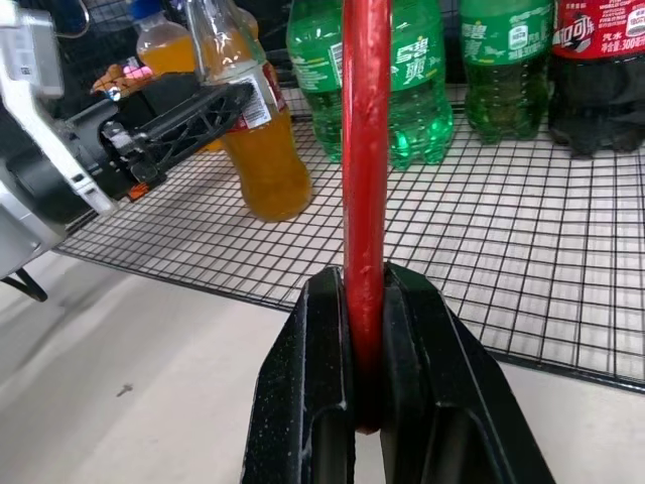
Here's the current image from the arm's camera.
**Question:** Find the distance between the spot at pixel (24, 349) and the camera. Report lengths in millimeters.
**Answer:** 271

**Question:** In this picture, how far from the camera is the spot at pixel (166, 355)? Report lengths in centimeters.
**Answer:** 23.0

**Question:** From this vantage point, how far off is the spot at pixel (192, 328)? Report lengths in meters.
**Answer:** 0.242

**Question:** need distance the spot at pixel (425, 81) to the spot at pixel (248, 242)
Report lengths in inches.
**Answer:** 6.7

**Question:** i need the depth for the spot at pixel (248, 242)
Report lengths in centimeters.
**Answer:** 30.1

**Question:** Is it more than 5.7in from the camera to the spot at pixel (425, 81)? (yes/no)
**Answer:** Yes.

